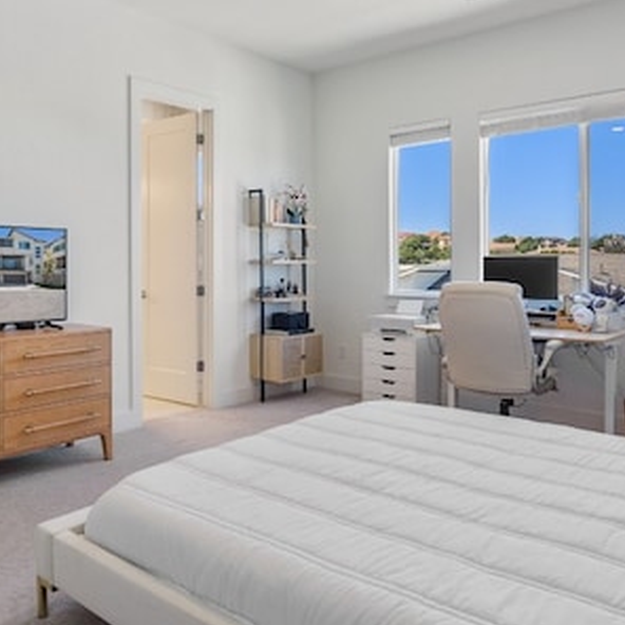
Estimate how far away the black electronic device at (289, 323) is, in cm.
551.2
